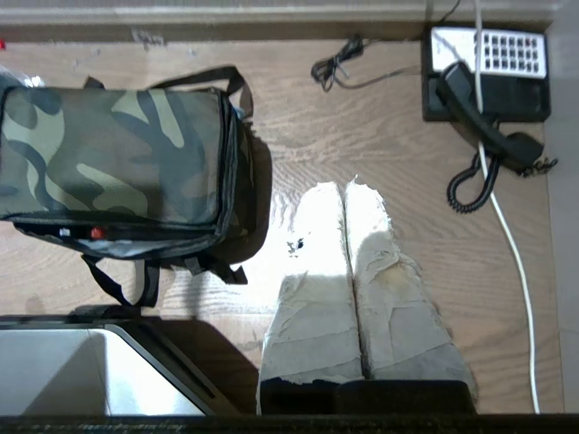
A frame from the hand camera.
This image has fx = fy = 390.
* **farther from camera (the point at x=194, y=395 vs the point at x=341, y=127):** point at x=341, y=127
* **Euclidean the phone at x=487, y=55–the point at x=569, y=351 (centimeters):** 51
* **distance camera to the point at x=307, y=90 (centimeters):** 71
* **the phone at x=487, y=55 camera distance (centimeters):** 65
